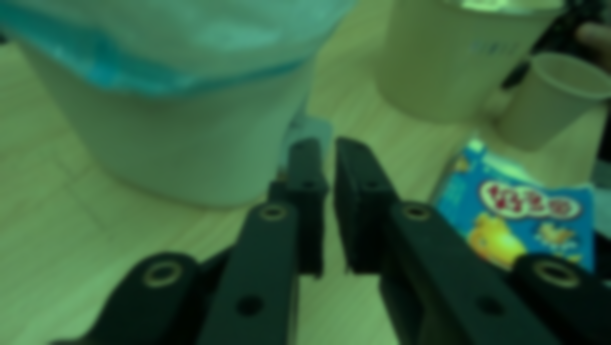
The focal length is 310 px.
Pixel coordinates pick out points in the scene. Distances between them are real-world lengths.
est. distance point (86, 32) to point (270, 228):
11.1 centimeters
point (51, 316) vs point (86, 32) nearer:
point (86, 32)
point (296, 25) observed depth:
14.6 centimeters
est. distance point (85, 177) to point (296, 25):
22.9 centimeters
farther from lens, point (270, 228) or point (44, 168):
point (44, 168)
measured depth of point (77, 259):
21.8 centimeters
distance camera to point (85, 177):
26.3 centimeters
